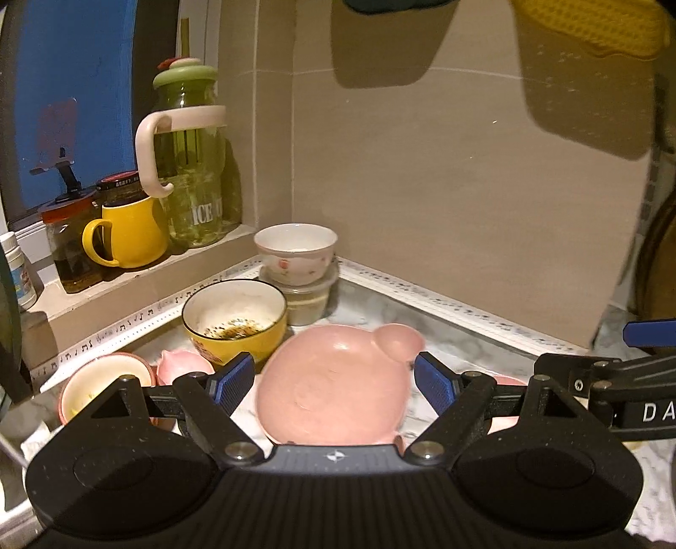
The real width of the cream bowl at [296, 252] is roughly 94mm.
Straight-line distance, the yellow mug at [134, 229] to the cream bowl at [296, 252]: 202mm.
